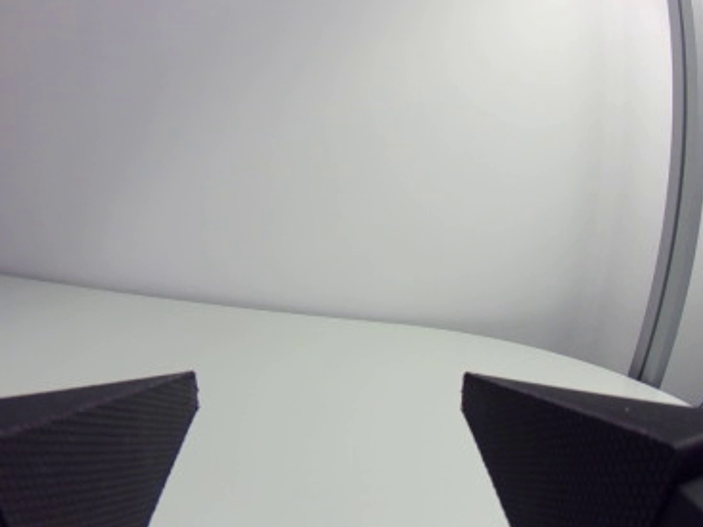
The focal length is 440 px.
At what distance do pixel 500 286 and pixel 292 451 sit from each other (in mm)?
581

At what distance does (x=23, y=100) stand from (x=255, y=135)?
553 mm

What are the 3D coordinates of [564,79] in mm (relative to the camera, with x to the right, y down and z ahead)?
(426, -367, 742)

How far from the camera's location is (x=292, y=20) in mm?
705

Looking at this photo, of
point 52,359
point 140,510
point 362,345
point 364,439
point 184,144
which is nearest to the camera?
point 140,510

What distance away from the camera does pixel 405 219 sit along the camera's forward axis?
0.793 metres

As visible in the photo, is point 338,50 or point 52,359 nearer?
point 52,359

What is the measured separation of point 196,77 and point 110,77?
0.619ft

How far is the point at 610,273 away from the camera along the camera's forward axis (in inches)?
32.69

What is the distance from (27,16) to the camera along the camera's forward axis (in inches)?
25.84

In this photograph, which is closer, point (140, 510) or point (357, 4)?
point (140, 510)

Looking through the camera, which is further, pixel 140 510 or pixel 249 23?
pixel 249 23

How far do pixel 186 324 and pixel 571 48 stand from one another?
2.941ft

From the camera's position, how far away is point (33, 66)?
2.252ft

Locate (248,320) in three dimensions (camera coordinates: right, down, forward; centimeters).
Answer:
(-17.7, 9.8, 73.0)

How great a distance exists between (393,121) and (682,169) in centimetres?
51.9

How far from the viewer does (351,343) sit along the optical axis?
68.4 centimetres

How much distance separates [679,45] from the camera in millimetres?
514

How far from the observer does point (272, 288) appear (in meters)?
0.811

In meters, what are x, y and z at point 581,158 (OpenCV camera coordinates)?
(0.464, -0.213, 0.776)

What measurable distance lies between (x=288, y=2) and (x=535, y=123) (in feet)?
1.699

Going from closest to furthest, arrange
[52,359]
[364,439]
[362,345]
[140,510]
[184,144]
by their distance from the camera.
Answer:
[140,510] → [364,439] → [52,359] → [362,345] → [184,144]

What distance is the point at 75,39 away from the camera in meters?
0.682
